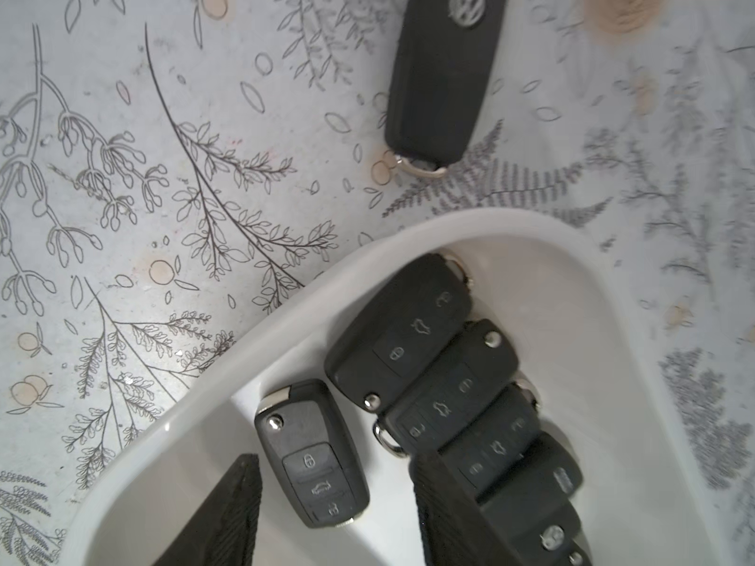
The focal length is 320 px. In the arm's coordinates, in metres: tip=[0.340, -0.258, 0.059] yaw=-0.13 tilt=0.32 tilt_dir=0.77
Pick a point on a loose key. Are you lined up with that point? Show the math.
Loose key: at (442, 78)
Going straight down, the gripper lands at: (315, 400)
Gap right in the picture ≈ 0.045 m
Gap up in the picture ≈ 0.111 m
Picture right, in the arm's axes = (cos(yaw), sin(yaw)) = (cos(-0.13), sin(-0.13)) = (0.992, -0.130)
Picture up, in the arm's axes = (-sin(yaw), cos(yaw)) = (0.130, 0.992)
Move = gap right × picture right + gap up × picture up = 0.045 × (0.992, -0.130) + 0.111 × (0.130, 0.992) = (0.059, 0.104) m
Target = tip + move = (0.340, -0.258) + (0.059, 0.104) = (0.399, -0.154) m
Distance to move = √(0.059² + 0.104²) = 0.120 m
Lined up (within 0.02 m)? 0.120 ≥ 0.02, so no
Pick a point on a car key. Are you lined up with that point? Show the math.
Car key: at (312, 453)
Going straight down, the gripper lands at: (315, 400)
Gap right in the picture ≈ -0.002 m
Gap up in the picture ≈ -0.021 m
Picture right, in the arm's axes = (cos(yaw), sin(yaw)) = (cos(-0.13), sin(-0.13)) = (0.992, -0.130)
Picture up, in the arm's axes = (-sin(yaw), cos(yaw)) = (0.130, 0.992)
Move = gap right × picture right + gap up × picture up = -0.002 × (0.992, -0.130) + (-0.021) × (0.130, 0.992) = (-0.005, -0.021) m
Target = tip + move = (0.340, -0.258) + (-0.005, -0.021) = (0.335, -0.279) m
Distance to move = √((-0.005)² + (-0.021)²) = 0.022 m
Lined up (within 0.02 m)? 0.022 ≥ 0.02, so no
